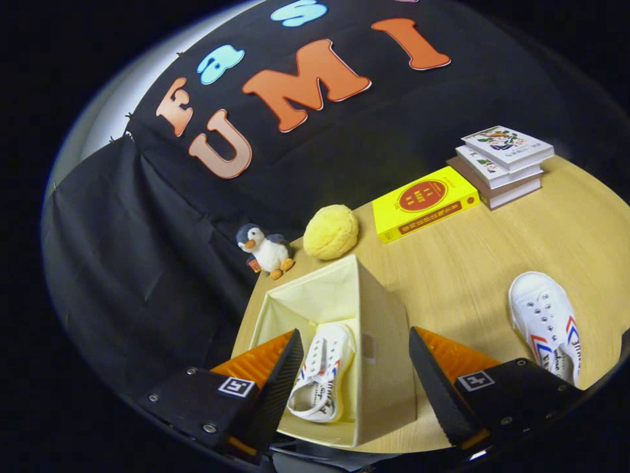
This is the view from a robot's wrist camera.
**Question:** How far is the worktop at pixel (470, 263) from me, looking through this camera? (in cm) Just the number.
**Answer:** 30

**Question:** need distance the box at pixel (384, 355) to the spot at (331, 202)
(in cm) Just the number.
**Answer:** 72

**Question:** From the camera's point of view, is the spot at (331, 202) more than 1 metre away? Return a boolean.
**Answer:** false

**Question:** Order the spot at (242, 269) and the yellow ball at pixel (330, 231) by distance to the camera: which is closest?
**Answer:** yellow ball at pixel (330, 231)

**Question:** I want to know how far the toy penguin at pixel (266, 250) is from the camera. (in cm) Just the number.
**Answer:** 68

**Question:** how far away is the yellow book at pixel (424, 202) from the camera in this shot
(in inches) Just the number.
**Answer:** 18

